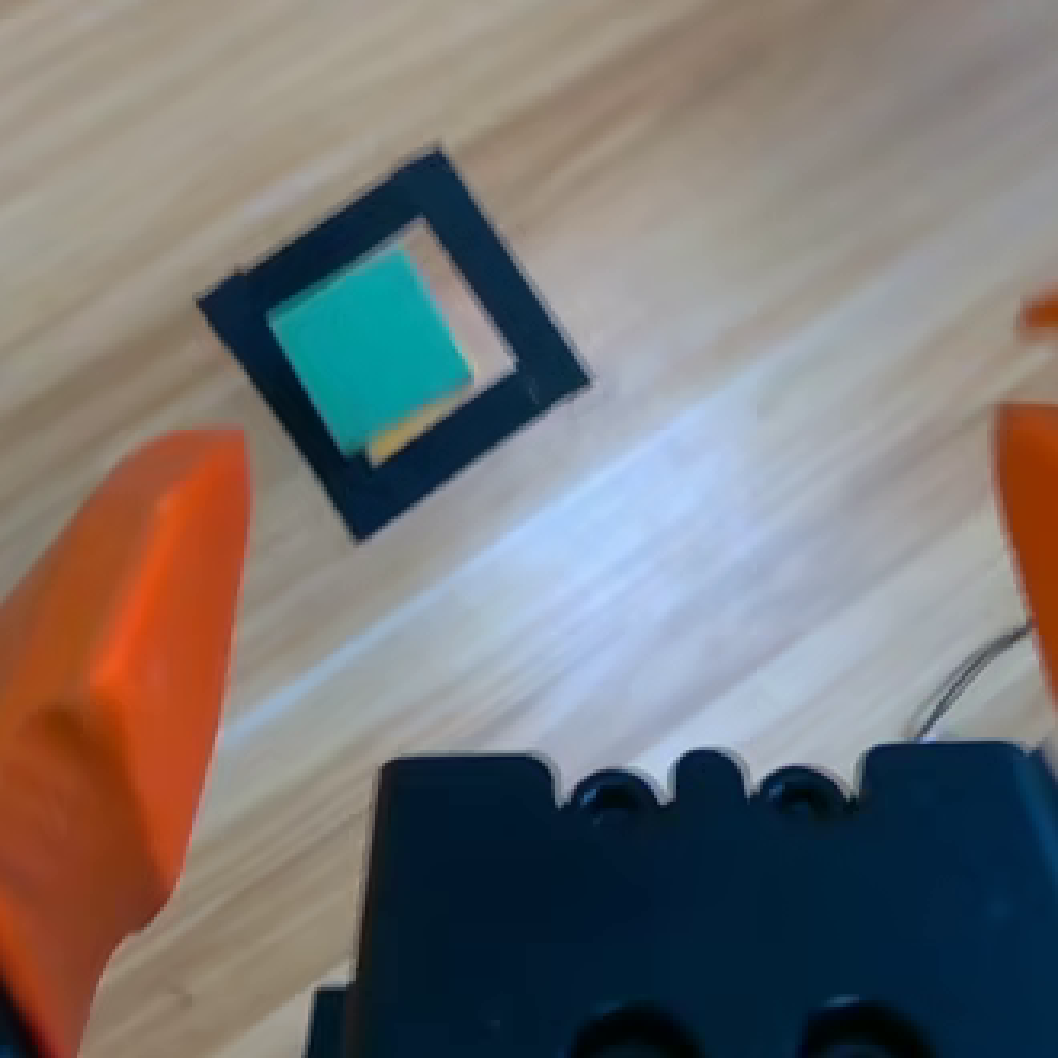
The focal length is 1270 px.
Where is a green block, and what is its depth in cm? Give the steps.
Position in the image: (370, 344)
Endpoints: (332, 280), (410, 416)
Span in pixels = sqrt((410 - 332)^2 + (416 - 280)^2) = 157 px
Physical span: about 5.4 cm
Distance from the camera = focal length * physical span / span in pixels = 1270 * 5.4 / 157 = 43.7 cm
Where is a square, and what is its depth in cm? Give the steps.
Position in the image: (418, 200)
Endpoints: (279, 420), (514, 263)
Span in pixels = sqrt((514 - 279)^2 + (420 - 263)^2) = 283 px
Physical span: about 10.0 cm
Distance from the camera = focal length * physical span / span in pixels = 1270 * 10.0 / 283 = 44.9 cm
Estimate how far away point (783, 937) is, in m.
0.068
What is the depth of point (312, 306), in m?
0.431
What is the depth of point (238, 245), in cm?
44.4
